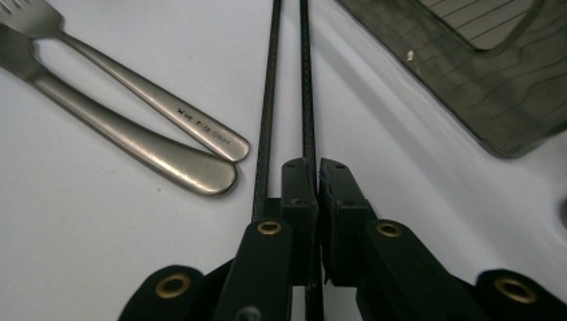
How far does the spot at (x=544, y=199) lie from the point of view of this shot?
I'd say 114 millimeters.
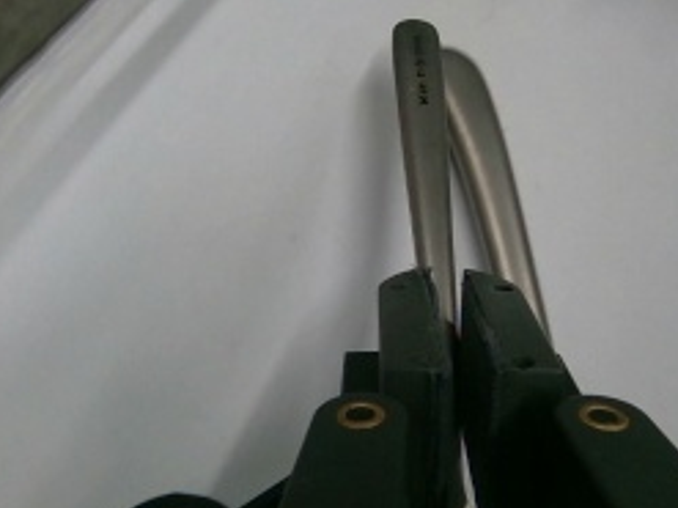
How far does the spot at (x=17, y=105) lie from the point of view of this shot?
I'd say 171 millimeters.
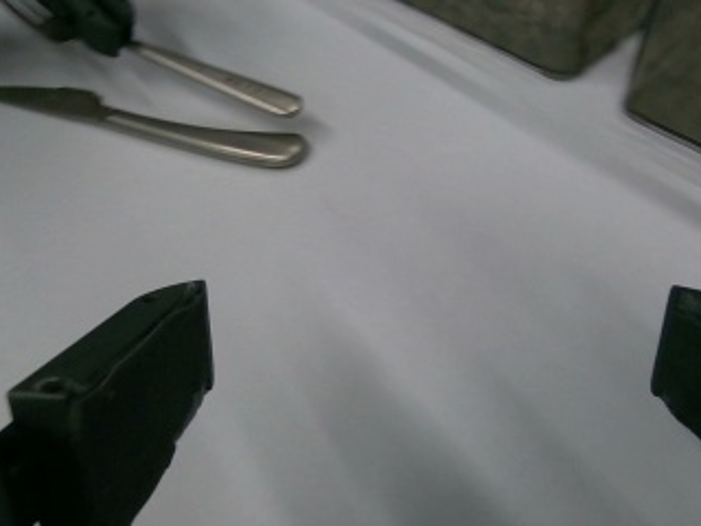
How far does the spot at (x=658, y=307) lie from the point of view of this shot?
I'd say 131 millimeters.
